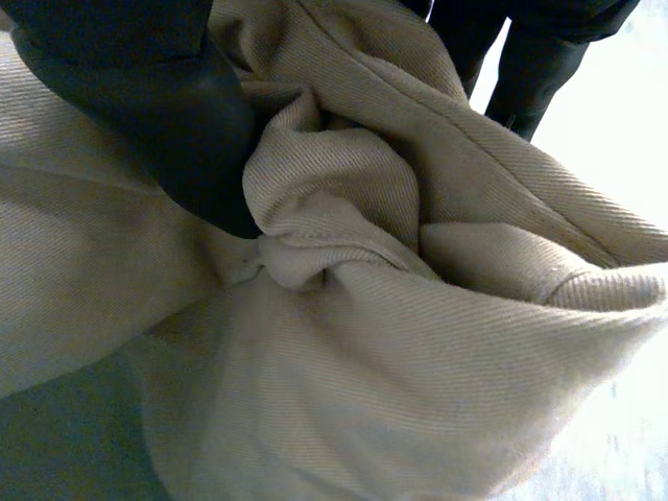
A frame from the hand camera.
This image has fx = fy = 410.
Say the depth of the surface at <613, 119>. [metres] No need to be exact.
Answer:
0.71 metres, roughly.
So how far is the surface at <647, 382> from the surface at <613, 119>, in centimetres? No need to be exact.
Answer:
Roughly 43 centimetres in a straight line.
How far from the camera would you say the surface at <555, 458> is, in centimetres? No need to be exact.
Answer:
Depth: 55 centimetres.
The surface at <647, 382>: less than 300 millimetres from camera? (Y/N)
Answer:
N
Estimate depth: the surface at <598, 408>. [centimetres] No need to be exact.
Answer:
Approximately 58 centimetres.
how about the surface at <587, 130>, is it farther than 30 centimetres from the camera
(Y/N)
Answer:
Y
